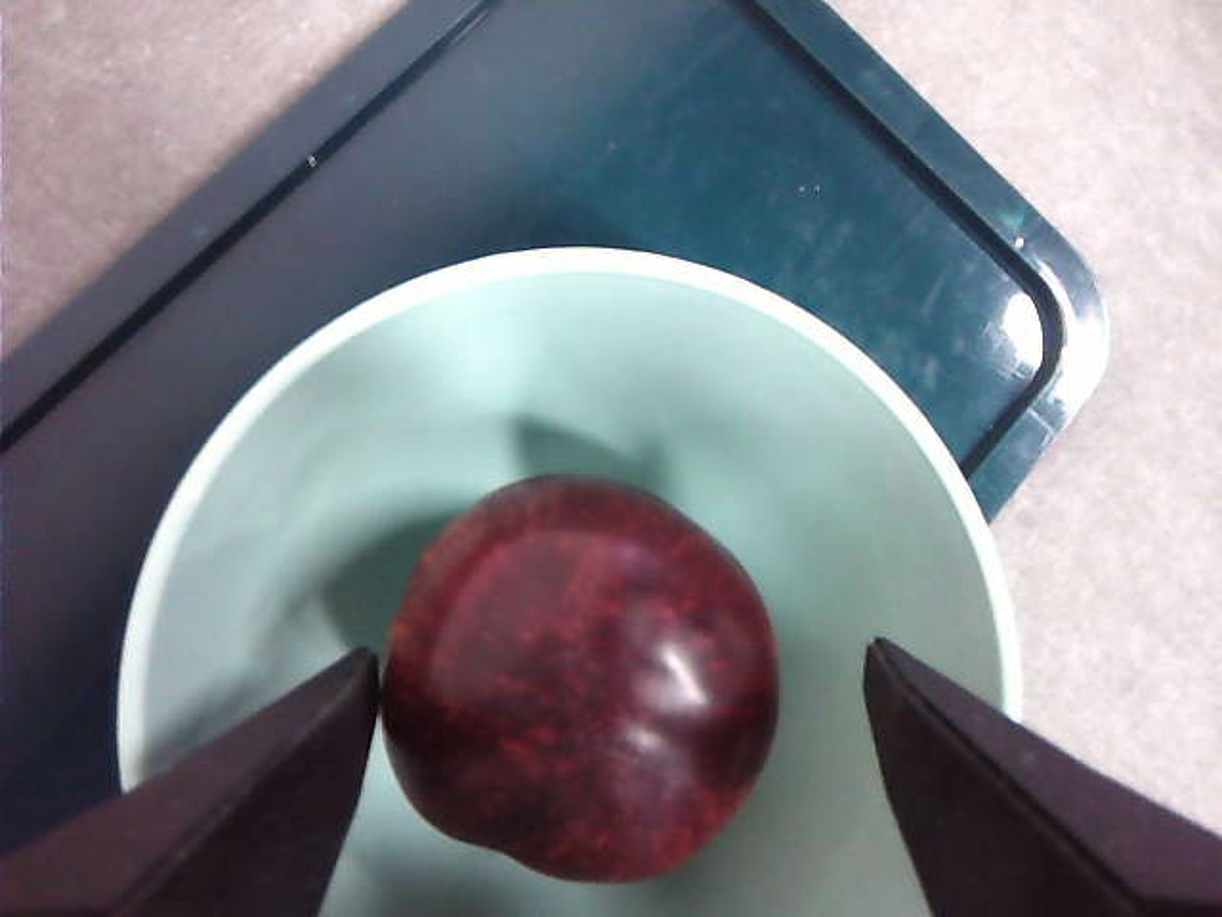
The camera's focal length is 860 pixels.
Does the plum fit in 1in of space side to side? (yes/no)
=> no
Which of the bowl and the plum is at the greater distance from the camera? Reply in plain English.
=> The bowl is further away.
